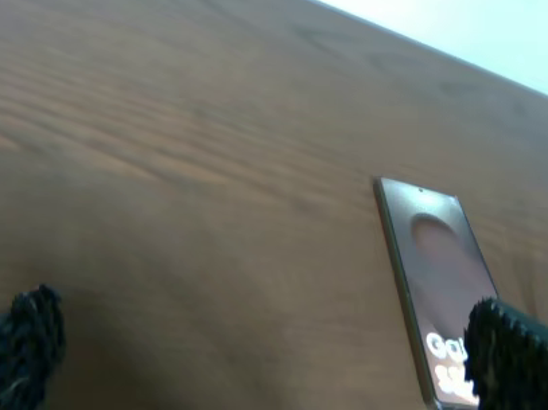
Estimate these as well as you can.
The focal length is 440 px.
**Question:** How much reach is still needed along the approach axis to get level with the phone?
**Answer:** About 0.157 metres.

**Question:** Estimate how far the phone sits to the left or right of the gripper tips.
**Answer:** Right by 0.117 metres.

